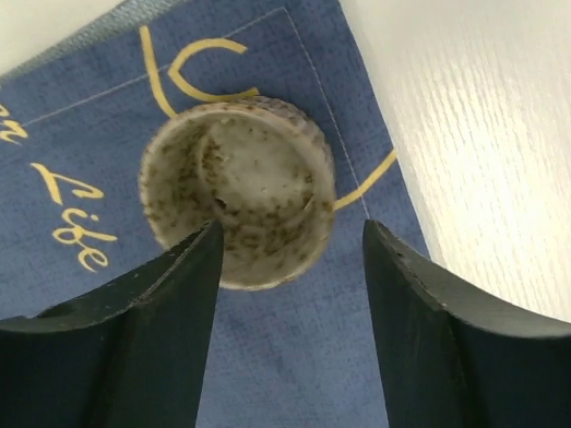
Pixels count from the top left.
(1) Width of the cup at (245, 163) please. Roughly is fine.
Solution: approx. 3 in
(2) Is the blue cloth at (46, 212) nearer to the camera than the cup at (245, 163), or the other way round?
Solution: the cup
(3) How far do you reckon the blue cloth at (46, 212) is from the cup at (245, 163)? Roughly is fine.
Solution: approx. 4 in
